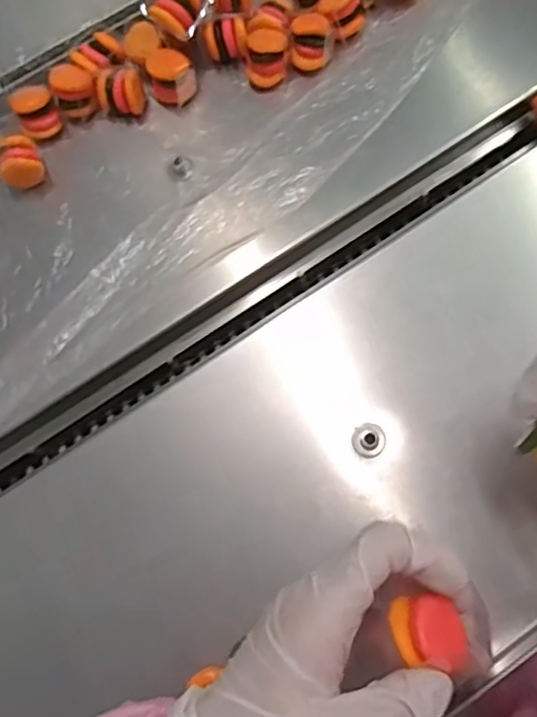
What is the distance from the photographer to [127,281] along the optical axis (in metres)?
0.406

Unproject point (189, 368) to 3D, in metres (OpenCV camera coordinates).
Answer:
(-0.056, 0.006, 0.432)

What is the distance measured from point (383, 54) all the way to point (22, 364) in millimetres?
335

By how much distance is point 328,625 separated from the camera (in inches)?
8.66

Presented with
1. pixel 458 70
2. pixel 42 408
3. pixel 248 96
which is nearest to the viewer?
pixel 42 408

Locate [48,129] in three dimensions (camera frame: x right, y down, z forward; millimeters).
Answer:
(-162, -169, 440)

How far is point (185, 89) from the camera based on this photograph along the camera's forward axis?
42.4cm

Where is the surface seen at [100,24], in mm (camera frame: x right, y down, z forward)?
(-125, -250, 437)

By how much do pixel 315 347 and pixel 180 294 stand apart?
1.320 meters

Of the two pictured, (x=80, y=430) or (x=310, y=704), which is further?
(x=80, y=430)

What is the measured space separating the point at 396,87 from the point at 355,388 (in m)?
1.407

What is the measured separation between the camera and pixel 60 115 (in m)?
0.442

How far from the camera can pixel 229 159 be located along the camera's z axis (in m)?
0.417

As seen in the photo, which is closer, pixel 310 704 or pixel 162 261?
pixel 310 704

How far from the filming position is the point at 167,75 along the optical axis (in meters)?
0.412

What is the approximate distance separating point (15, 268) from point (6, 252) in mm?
15

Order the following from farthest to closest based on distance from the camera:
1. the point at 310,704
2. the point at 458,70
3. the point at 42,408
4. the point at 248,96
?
1. the point at 458,70
2. the point at 248,96
3. the point at 42,408
4. the point at 310,704

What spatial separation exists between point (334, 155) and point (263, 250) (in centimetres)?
8.2

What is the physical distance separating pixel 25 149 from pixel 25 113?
27 millimetres

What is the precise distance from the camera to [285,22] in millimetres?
417

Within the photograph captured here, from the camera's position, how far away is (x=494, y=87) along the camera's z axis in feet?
2.793

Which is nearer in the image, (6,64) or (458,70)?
(6,64)

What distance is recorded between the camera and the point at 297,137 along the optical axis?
416 mm
